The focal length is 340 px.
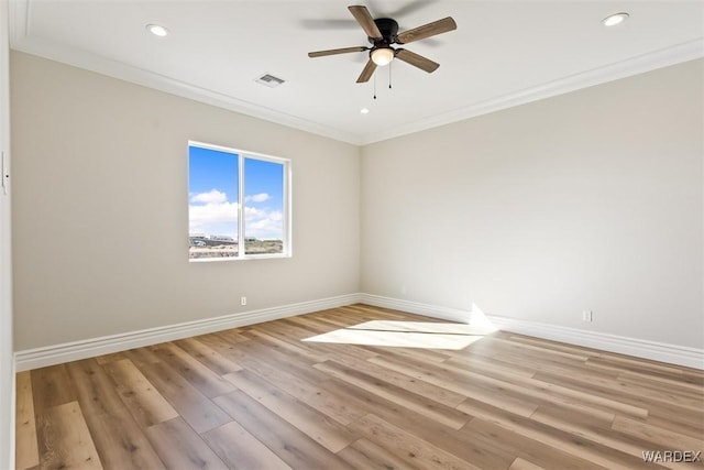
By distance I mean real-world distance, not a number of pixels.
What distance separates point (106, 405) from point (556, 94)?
5084mm

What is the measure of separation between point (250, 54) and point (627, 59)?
362 centimetres

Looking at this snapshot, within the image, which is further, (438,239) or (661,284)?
(438,239)

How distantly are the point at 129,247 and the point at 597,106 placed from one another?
5.08 metres

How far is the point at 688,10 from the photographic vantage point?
2.61 metres

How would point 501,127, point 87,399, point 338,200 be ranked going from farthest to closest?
point 338,200 → point 501,127 → point 87,399

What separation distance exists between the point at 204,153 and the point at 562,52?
3.98 meters

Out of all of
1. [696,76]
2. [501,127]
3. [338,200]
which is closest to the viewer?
[696,76]

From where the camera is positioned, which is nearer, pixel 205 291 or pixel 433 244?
pixel 205 291

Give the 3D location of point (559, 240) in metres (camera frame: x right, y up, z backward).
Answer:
(2.32, -0.06, -3.84)

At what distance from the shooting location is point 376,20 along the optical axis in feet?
8.87

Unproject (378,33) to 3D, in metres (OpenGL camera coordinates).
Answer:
(0.20, 1.50, -2.55)

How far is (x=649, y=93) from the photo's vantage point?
331 cm

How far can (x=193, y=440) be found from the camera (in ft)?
6.61

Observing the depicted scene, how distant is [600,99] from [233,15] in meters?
3.64

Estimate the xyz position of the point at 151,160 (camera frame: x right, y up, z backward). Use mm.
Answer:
(-2150, 801, -3668)

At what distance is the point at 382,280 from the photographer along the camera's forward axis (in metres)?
5.66

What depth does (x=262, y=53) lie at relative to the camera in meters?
3.19

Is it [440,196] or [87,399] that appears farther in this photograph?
[440,196]

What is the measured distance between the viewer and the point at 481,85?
152 inches

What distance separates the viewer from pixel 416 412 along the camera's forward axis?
233 cm

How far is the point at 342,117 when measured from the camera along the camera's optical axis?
16.1 feet

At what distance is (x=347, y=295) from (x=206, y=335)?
94.8 inches
